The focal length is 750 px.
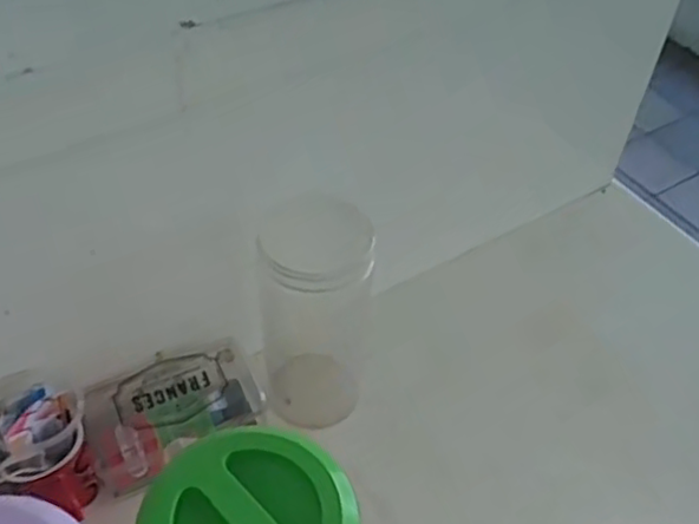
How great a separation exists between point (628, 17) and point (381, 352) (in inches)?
16.25

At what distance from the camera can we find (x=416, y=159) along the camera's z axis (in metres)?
0.63

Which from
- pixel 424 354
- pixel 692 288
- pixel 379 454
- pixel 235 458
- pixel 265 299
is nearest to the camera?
pixel 235 458

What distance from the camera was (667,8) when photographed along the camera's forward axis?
0.74 metres

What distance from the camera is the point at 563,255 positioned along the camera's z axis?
0.90m

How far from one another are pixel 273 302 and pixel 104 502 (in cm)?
21.5

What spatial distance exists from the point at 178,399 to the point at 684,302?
0.56 metres

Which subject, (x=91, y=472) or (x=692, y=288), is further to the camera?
(x=692, y=288)

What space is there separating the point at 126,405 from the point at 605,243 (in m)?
0.57

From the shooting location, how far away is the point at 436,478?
2.149 ft

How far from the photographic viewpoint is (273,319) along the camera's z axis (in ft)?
1.97

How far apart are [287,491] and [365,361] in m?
0.25

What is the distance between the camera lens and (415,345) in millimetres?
729

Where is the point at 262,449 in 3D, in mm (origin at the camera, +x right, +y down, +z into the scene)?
(-58, 125, 500)

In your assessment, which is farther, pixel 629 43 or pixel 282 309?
pixel 629 43

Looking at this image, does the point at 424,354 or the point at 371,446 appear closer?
the point at 371,446

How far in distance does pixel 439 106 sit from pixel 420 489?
32.6cm

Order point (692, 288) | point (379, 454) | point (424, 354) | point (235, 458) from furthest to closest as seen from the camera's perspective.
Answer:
point (692, 288)
point (424, 354)
point (379, 454)
point (235, 458)

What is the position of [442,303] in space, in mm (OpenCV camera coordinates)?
(98, 44, 792)

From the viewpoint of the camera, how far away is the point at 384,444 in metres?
0.66

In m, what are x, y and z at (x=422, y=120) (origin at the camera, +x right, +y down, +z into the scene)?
(0.060, -0.116, 0.616)

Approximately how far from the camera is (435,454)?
0.67 m

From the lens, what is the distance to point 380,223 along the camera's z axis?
0.66m
